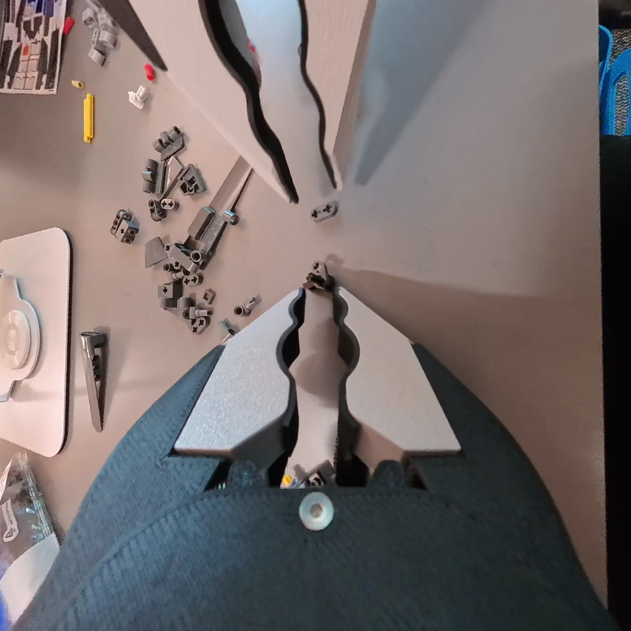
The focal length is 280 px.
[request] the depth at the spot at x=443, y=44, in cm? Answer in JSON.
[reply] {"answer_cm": 13.6}
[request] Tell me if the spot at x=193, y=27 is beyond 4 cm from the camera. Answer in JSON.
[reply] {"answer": true}
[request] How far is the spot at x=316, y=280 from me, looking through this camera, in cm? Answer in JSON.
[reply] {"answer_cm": 14.8}
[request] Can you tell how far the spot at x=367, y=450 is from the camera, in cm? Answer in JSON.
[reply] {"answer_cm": 6.8}
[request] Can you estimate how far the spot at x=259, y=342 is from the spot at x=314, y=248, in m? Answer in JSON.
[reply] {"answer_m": 0.084}
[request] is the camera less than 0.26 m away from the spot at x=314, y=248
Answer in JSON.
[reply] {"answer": true}
